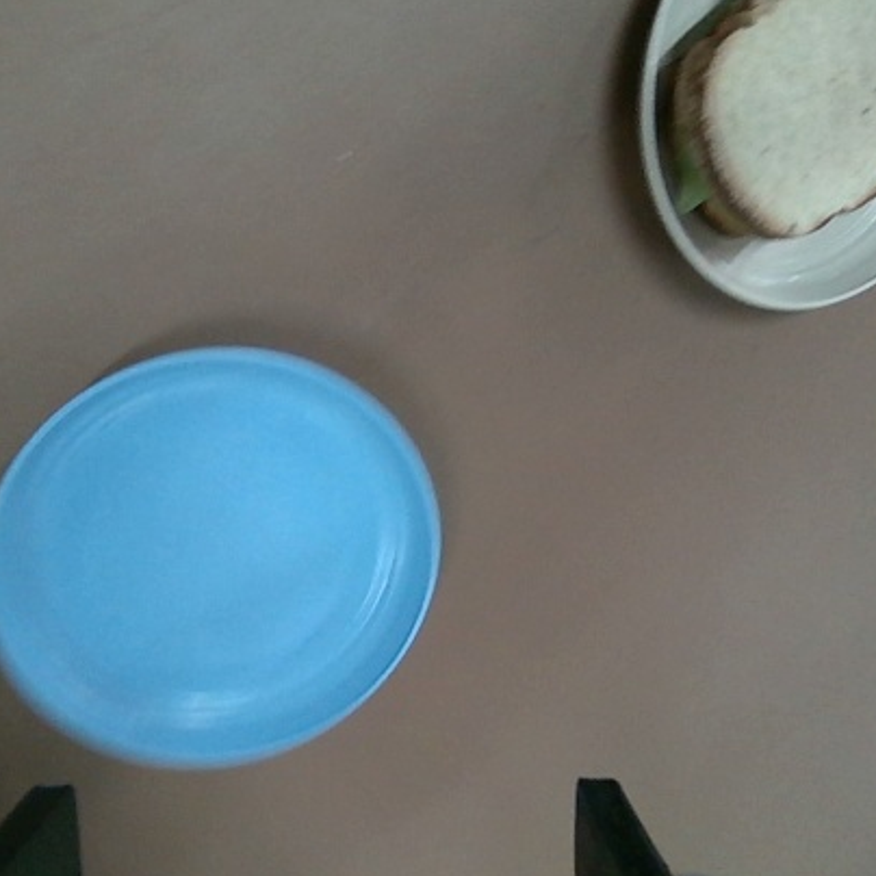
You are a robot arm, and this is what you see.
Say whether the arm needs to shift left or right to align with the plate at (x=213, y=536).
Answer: left
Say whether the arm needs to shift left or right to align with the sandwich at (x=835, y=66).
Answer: right
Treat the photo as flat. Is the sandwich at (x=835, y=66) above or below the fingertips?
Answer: above
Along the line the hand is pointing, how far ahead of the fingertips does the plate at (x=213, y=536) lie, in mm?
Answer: around 221 millimeters
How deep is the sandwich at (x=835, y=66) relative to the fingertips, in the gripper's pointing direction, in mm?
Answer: around 210 millimeters
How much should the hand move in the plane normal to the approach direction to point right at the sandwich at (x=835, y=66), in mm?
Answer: right by 201 millimeters, then up by 222 millimeters
